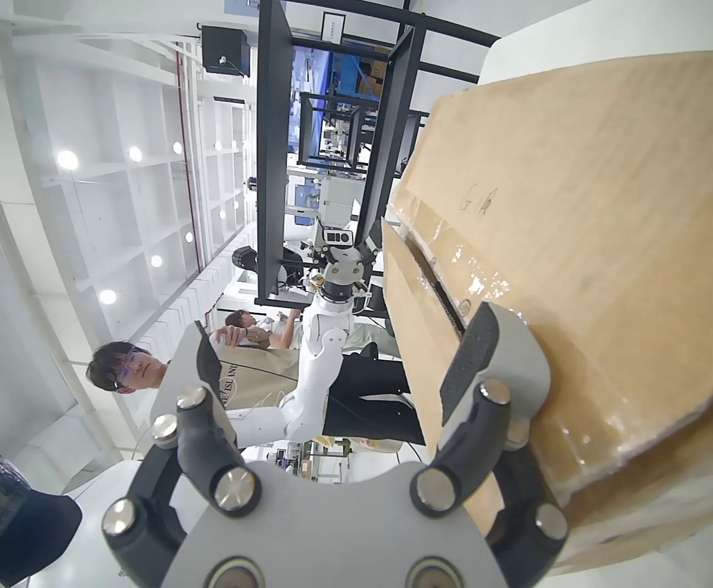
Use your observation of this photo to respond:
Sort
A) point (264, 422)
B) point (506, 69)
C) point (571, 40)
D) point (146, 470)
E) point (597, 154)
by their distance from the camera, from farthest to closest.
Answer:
point (264, 422) → point (506, 69) → point (571, 40) → point (597, 154) → point (146, 470)

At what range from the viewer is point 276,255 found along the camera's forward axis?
934 mm

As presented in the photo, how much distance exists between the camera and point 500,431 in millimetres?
62

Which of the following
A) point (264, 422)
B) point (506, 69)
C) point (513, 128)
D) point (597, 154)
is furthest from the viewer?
point (264, 422)

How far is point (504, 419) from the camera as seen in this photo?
0.207 feet

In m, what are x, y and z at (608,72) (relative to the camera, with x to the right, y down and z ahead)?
(0.102, -0.086, 0.091)

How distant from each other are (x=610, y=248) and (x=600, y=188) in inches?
0.94

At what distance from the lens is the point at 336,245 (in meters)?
0.525

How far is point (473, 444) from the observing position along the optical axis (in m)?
0.062

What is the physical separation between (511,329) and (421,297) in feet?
0.341

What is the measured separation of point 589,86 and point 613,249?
0.076m

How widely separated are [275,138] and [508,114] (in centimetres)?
77.4

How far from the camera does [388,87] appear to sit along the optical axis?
811 millimetres

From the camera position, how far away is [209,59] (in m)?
2.687

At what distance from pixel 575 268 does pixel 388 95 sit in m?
0.951

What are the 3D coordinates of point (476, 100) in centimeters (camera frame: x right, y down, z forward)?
(8.5, -12.6, 16.9)

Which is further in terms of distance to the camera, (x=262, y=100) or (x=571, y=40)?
(x=262, y=100)

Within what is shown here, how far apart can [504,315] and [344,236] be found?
0.468 metres

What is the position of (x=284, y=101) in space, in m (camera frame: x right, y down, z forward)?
(-0.192, -0.582, 0.796)

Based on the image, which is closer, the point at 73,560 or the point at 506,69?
the point at 73,560

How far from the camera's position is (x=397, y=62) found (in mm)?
732

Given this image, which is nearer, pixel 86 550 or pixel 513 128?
pixel 513 128

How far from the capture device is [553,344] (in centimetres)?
9.0
